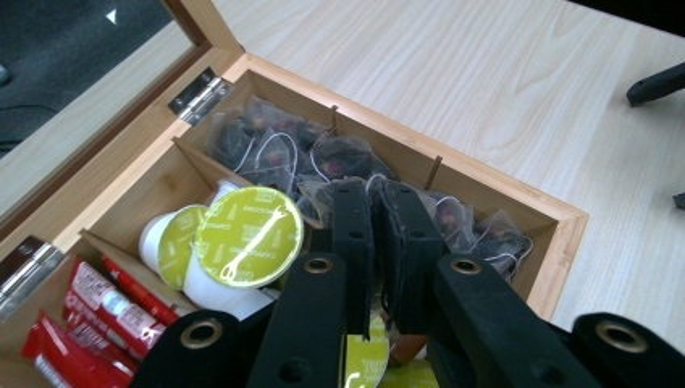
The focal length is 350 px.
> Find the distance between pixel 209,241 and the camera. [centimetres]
Approximately 16.9 cm
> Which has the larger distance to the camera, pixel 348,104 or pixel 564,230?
Pixel 348,104
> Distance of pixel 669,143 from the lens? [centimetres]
Approximately 28.2 cm
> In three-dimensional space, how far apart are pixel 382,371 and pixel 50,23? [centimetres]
Approximately 182.6 cm
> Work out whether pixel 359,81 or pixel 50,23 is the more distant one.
Pixel 50,23
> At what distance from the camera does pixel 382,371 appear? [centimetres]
Approximately 14.2 cm
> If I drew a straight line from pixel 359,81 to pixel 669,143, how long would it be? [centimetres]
Approximately 26.2 cm
